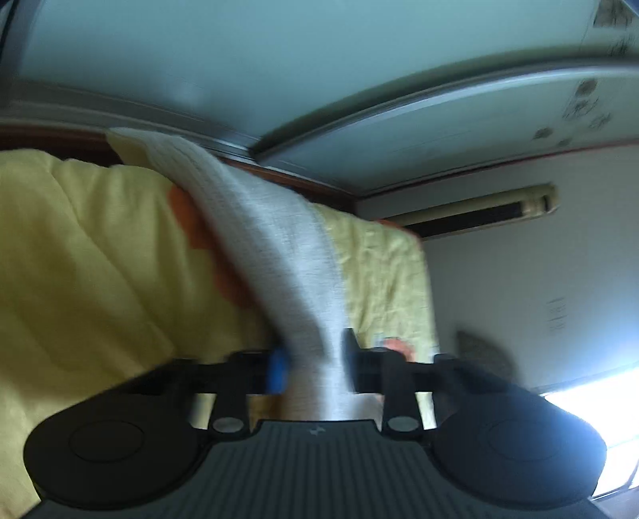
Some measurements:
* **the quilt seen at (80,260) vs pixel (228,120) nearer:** the quilt seen at (80,260)
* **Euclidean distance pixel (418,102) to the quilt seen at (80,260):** 697 mm
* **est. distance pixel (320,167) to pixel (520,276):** 1039 mm
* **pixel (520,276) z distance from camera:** 1163 mm
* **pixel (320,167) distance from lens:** 1015 mm
